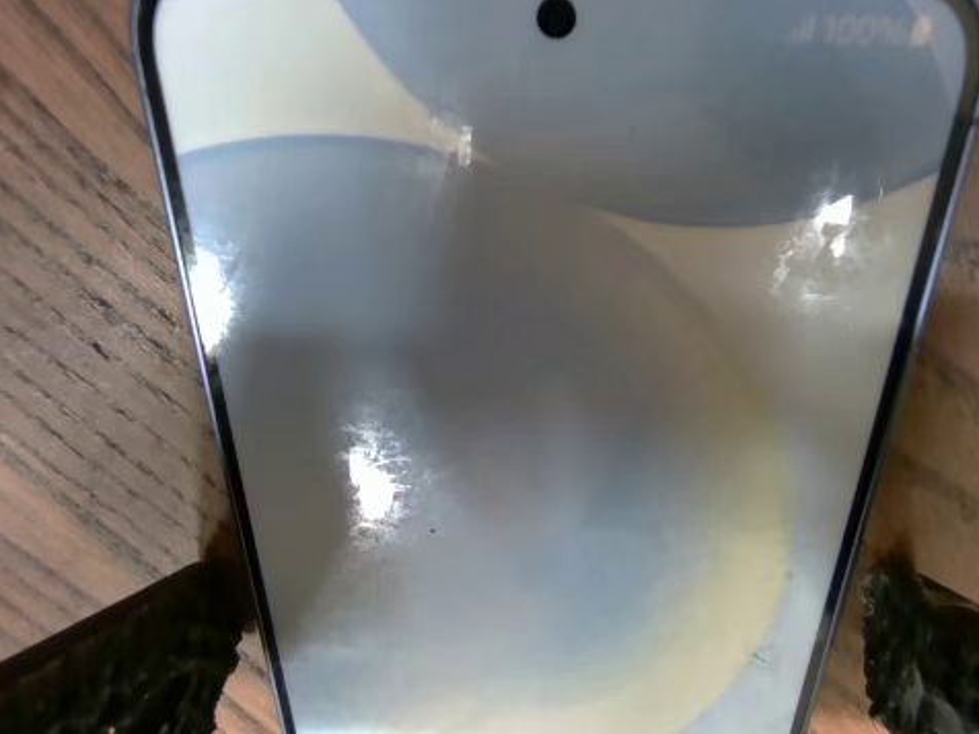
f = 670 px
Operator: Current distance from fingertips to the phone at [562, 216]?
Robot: 5.7 cm
